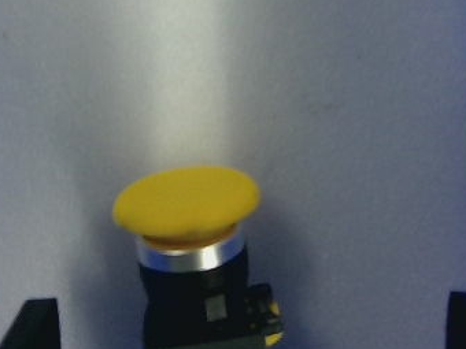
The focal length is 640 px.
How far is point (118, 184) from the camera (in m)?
0.19
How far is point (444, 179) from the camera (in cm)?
19.2
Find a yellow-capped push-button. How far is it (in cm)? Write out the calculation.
Position in the image: (187, 207)
Opposite edges: (114, 206), (255, 206)
Span in pixels = 255 − 114 = 141 px
Physical span ≈ 3.9 cm
Depth = focal length × physical span / span in pixels = 640 × 3.9 / 141 = 17.7 cm
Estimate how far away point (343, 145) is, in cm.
19.0
